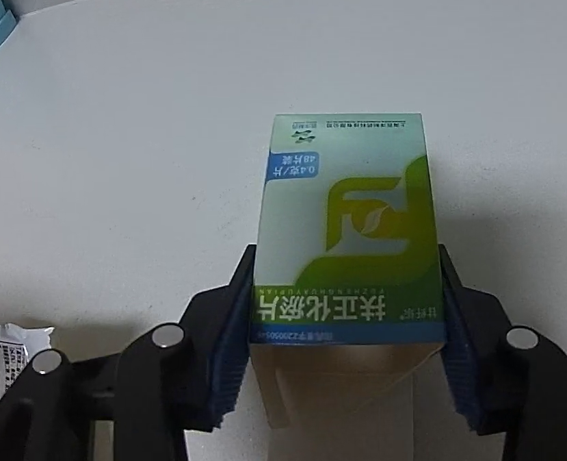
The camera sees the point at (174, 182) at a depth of 8.4 in.
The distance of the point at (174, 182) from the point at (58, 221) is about 2.9 in.
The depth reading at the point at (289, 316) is 4.0 in.
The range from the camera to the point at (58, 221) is 8.4 in.
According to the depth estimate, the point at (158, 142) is 9.1 in from the camera.
